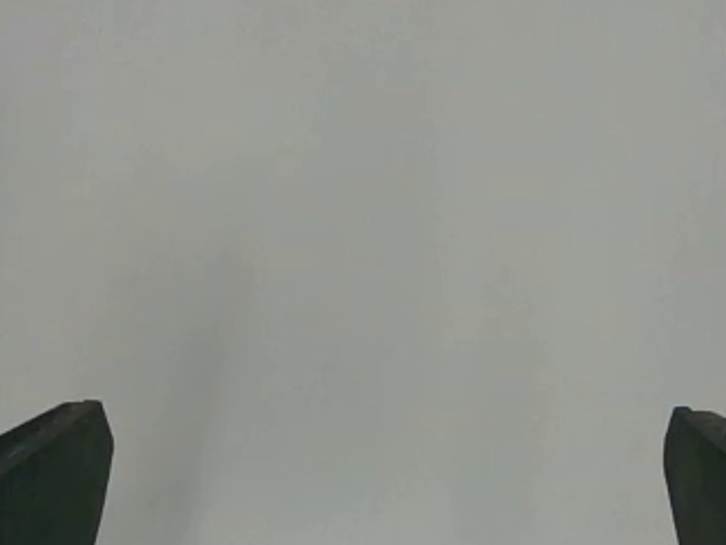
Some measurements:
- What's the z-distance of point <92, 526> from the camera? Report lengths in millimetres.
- 141 mm
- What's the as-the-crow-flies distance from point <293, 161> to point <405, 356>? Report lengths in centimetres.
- 8 cm
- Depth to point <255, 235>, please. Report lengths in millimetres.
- 348 mm
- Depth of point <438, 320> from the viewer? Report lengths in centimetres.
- 37 cm
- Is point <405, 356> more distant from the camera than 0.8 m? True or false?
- False
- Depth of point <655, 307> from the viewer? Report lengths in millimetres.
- 415 mm
